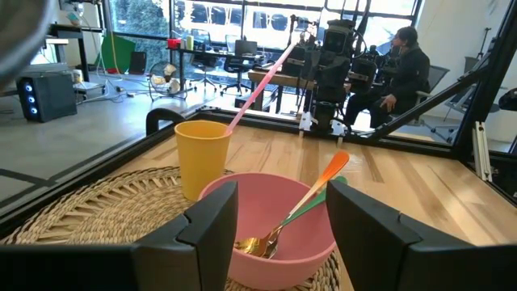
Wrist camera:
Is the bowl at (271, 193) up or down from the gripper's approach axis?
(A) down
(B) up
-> (A) down
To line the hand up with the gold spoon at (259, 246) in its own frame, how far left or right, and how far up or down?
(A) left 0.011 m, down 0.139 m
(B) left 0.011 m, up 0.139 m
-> (A) left 0.011 m, down 0.139 m
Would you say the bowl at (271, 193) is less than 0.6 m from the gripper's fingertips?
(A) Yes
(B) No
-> (A) Yes
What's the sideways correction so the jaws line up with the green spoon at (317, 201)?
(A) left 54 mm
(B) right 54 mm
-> (B) right 54 mm
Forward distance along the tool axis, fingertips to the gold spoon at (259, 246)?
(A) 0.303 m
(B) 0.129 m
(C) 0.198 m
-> (B) 0.129 m
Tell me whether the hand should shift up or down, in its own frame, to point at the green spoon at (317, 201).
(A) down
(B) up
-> (A) down
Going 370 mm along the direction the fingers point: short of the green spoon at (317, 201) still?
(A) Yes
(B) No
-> (B) No
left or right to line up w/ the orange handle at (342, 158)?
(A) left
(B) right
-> (B) right
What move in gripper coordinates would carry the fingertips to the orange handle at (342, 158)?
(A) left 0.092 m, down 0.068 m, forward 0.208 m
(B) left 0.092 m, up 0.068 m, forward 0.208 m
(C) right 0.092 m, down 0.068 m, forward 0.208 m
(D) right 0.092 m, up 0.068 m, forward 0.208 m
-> (C) right 0.092 m, down 0.068 m, forward 0.208 m
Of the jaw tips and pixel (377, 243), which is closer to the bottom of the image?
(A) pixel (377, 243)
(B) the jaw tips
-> (A) pixel (377, 243)
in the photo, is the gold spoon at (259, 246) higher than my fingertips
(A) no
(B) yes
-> (A) no
